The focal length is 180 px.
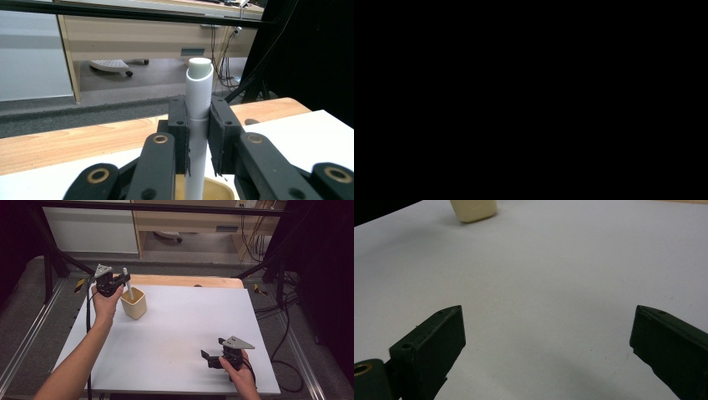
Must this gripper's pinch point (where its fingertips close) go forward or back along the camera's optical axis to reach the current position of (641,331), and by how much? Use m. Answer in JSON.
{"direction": "back", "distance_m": 0.031}

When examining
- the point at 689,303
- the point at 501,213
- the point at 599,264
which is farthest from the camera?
the point at 501,213

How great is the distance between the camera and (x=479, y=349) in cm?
16.0

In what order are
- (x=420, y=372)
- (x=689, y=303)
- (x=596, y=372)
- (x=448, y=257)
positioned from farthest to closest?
1. (x=448, y=257)
2. (x=689, y=303)
3. (x=596, y=372)
4. (x=420, y=372)

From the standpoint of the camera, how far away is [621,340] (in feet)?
0.488

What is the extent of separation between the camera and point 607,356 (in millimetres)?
141

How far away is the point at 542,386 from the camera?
132mm

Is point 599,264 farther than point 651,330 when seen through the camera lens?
Yes

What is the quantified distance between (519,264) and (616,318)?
0.136 meters

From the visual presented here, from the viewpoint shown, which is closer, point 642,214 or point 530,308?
point 530,308

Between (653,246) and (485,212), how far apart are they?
29.0 cm

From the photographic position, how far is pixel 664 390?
120 mm

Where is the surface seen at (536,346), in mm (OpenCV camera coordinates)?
(5, 40, 155)

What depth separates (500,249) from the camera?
273 millimetres

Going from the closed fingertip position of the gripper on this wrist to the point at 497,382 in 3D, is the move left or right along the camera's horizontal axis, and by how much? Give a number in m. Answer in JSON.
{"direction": "left", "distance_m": 0.034}

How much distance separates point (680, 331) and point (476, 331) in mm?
153

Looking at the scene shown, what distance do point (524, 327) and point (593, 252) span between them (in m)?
0.141

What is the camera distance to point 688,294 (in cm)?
17.1

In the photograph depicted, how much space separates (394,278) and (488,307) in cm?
16.6

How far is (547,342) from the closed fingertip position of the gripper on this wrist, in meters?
0.054

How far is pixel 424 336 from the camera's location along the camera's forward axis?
0.064 m

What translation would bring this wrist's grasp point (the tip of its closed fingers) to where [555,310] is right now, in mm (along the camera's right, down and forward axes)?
(16, 4, 67)

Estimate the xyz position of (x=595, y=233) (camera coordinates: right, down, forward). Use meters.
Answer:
(0.097, -0.100, 0.269)

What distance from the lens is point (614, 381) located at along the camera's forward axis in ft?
0.421

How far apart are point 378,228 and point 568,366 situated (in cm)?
50.0

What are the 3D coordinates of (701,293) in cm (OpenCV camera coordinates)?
(16.1, -0.6, 17.0)

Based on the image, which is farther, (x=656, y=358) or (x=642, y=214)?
(x=642, y=214)
